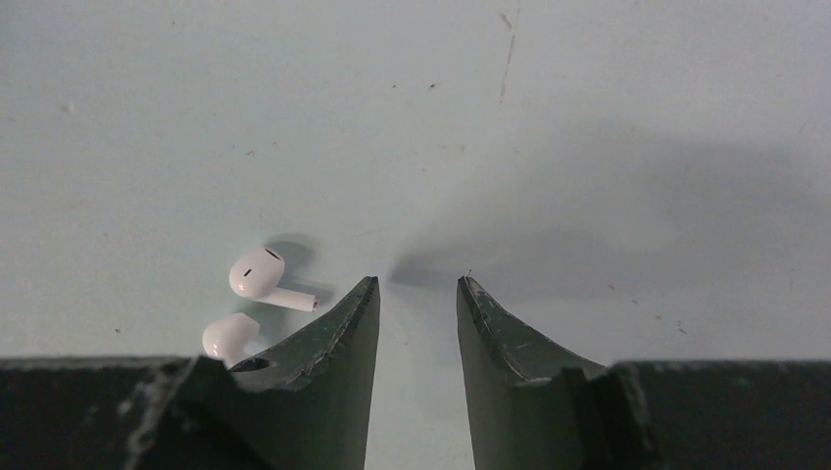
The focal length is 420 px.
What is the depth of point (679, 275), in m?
0.187
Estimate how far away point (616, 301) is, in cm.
18.3
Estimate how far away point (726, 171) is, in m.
0.181
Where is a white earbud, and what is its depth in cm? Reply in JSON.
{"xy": [258, 269], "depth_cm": 14.2}
